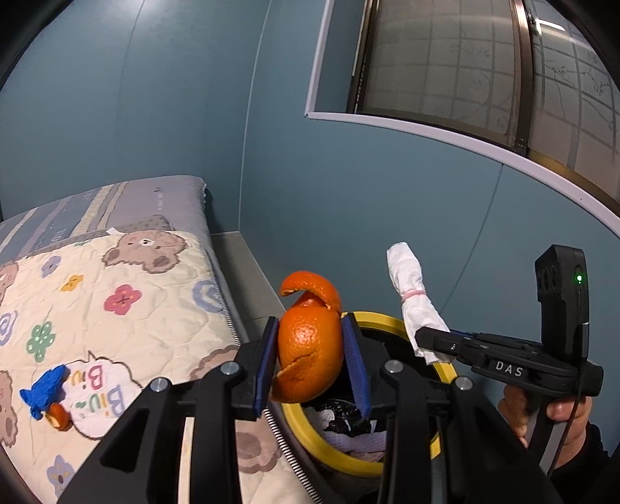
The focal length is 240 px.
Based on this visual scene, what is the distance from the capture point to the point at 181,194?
0.968 m

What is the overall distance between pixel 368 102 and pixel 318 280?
85.0 cm

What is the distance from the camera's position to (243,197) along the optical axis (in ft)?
5.033

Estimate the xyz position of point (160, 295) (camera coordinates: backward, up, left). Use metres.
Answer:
(-0.378, -0.059, 0.279)

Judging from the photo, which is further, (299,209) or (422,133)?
(299,209)

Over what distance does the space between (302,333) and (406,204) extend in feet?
1.453

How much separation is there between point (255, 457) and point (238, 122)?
5.305 ft

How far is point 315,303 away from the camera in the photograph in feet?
0.393

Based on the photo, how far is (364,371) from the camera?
7.8 centimetres

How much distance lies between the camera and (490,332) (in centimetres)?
32.4

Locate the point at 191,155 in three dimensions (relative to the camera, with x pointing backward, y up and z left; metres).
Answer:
(-1.264, 0.684, 0.752)

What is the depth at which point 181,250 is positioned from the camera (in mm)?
509

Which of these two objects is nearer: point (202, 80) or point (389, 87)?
point (389, 87)

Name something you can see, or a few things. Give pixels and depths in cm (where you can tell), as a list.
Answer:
- blue scrap (44, 390)
- window (465, 65)
- bear-patterned quilt (116, 310): 32.2 cm
- yellow-rimmed black trash bin (337, 457): 19.4 cm
- tissue (412, 298): 20.6 cm
- orange peel (310, 349): 10.2 cm

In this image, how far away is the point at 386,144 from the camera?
18.70 inches

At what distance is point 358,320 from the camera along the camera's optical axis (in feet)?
1.273

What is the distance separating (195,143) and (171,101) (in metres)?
0.336

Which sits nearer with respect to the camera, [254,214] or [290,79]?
[290,79]
